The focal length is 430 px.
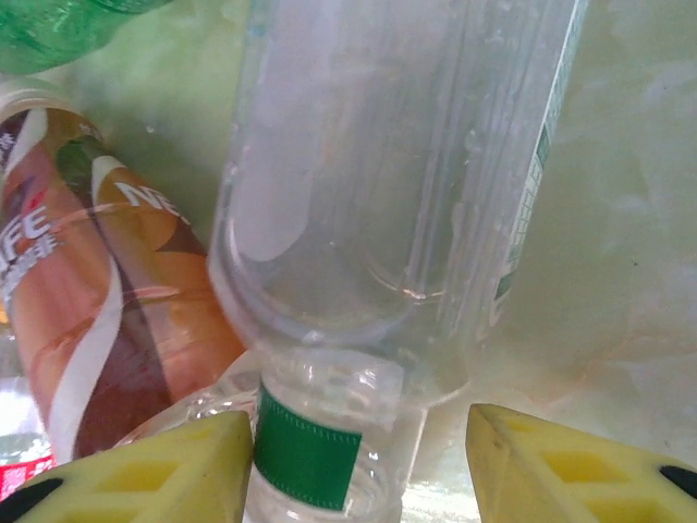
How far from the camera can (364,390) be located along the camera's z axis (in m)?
0.086

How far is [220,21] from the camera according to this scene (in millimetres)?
150

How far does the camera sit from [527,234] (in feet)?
0.356

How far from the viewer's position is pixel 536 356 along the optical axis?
109mm

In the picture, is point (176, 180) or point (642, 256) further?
point (176, 180)

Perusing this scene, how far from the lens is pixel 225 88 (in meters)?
0.151

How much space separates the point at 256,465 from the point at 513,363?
0.069m

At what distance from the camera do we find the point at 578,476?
0.070 meters

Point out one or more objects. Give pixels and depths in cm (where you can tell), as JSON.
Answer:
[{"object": "green bottle", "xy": [65, 26], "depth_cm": 14.8}, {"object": "counter", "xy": [621, 218], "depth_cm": 9.9}, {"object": "clear bottle", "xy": [381, 196]}, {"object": "green band", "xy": [310, 447]}, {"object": "brown coffee bottle", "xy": [99, 306], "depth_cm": 10.0}]

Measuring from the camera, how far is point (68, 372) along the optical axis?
0.094m

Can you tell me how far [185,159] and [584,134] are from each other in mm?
134

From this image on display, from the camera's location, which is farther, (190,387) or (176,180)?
(176,180)

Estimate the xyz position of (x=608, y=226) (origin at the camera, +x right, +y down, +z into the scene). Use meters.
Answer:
(0.061, -0.009, 0.100)

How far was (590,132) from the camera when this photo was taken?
0.331 feet

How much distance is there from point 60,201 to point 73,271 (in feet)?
0.087

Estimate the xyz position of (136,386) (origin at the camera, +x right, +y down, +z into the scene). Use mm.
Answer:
(-47, 27, 92)

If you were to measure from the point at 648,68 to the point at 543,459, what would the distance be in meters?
0.088

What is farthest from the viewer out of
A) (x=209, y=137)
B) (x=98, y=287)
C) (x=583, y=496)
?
(x=209, y=137)
